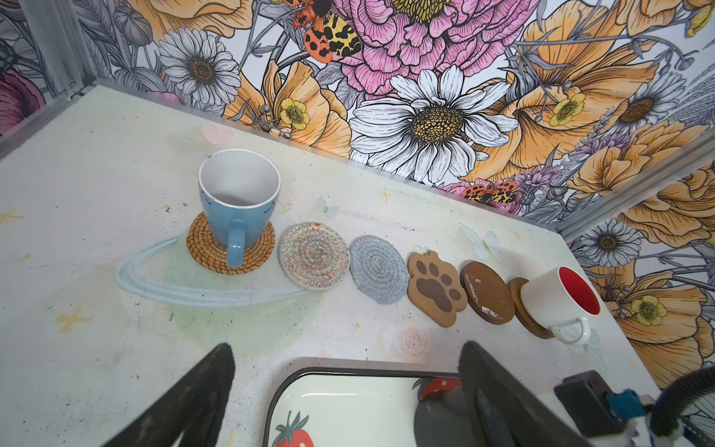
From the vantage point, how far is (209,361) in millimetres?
80

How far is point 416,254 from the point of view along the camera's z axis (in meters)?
0.451

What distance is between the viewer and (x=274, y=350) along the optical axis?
285 mm

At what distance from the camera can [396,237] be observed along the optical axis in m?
0.466

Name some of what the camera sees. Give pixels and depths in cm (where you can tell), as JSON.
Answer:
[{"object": "light blue mug", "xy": [238, 197]}, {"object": "red-lined mug", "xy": [553, 304], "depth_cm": 42.2}]

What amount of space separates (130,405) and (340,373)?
0.631 feet

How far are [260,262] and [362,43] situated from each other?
0.360 meters

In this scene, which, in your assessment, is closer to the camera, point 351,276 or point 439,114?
point 351,276

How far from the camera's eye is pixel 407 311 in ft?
1.255

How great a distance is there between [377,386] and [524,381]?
26.2 cm

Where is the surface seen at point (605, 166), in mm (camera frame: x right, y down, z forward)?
(625, -110, 609)

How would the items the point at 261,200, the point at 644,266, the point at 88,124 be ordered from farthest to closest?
the point at 644,266
the point at 88,124
the point at 261,200

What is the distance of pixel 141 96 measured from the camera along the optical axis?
450 mm

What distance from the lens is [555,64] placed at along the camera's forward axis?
439 millimetres

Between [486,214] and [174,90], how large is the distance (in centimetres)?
72.7

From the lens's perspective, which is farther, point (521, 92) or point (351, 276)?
point (521, 92)

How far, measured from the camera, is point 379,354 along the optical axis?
0.329 meters

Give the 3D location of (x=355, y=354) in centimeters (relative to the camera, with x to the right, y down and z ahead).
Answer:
(0.9, 16.4, 31.7)
